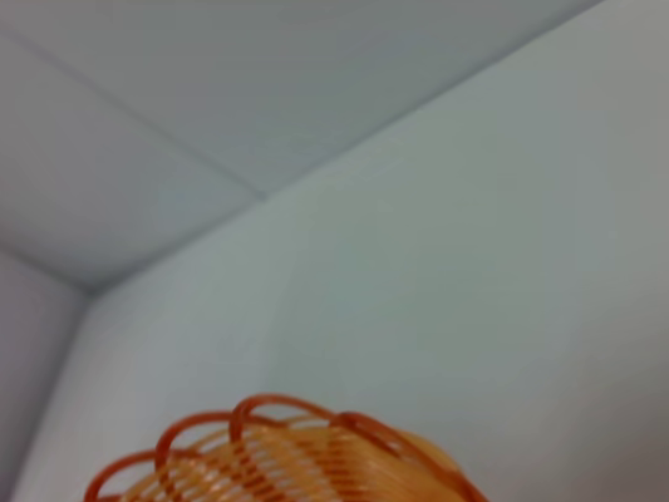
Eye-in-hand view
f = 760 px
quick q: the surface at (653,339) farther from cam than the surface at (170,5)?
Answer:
No
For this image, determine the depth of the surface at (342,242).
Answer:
Around 18.6 inches
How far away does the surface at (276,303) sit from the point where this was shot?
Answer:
Around 20.0 inches
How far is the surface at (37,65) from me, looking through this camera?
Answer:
Around 20.6 inches
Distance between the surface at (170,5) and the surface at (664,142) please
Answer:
Around 11.1 inches
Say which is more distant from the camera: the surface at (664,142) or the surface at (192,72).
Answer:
The surface at (192,72)
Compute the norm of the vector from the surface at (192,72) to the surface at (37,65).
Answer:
Around 4.6 inches
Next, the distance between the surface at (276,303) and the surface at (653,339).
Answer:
Around 11.2 inches
